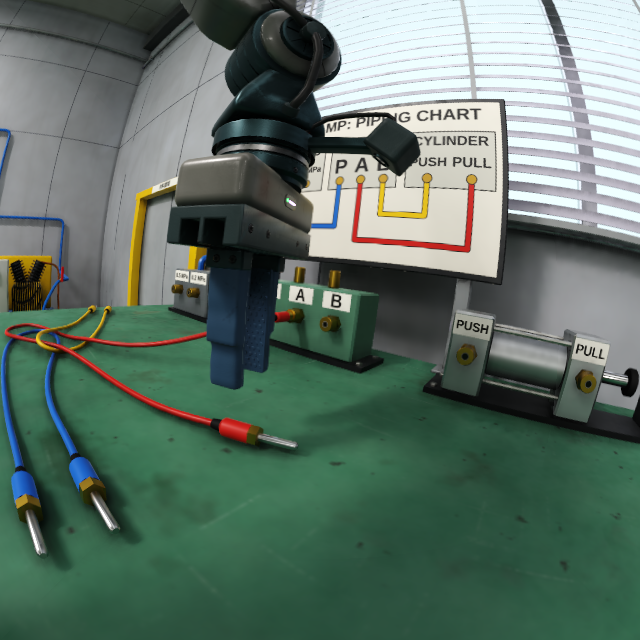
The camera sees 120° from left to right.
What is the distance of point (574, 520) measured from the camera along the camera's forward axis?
0.118 m

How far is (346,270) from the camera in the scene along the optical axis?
75.7 cm

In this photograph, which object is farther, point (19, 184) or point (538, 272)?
point (19, 184)

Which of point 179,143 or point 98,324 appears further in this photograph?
point 179,143

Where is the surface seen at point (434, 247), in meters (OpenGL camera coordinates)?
(0.180, 0.114, -0.446)

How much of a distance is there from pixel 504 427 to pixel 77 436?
38.5 centimetres

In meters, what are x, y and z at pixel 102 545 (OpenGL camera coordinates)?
(-0.101, -0.105, -0.088)

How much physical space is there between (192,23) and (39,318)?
91.34 inches

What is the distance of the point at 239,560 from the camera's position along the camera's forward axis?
0.346 feet

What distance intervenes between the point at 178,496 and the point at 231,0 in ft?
1.015

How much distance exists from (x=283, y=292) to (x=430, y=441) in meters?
0.328

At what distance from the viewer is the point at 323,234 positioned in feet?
1.847

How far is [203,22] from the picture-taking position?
13.6 cm

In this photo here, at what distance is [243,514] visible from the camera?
0.137 metres

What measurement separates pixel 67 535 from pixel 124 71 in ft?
10.355

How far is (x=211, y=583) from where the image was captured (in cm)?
8.9

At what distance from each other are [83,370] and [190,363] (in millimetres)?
138

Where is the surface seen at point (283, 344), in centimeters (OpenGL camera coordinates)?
(-5.9, -4.0, -49.0)

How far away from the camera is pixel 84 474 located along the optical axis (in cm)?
11.4

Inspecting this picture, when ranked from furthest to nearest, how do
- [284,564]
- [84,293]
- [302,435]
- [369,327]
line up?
[84,293] → [369,327] → [302,435] → [284,564]

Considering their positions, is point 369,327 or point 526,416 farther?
point 369,327

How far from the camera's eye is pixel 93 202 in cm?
184.3

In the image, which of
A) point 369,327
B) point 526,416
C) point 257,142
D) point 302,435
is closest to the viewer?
point 257,142
